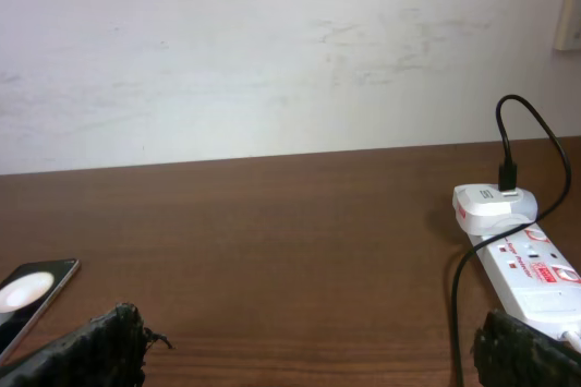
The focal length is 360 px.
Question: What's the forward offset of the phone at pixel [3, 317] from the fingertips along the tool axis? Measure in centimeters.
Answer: 18.3

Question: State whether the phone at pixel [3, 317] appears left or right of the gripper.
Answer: left

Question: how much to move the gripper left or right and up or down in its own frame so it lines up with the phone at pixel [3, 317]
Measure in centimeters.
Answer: left: 29.9, down: 17.6

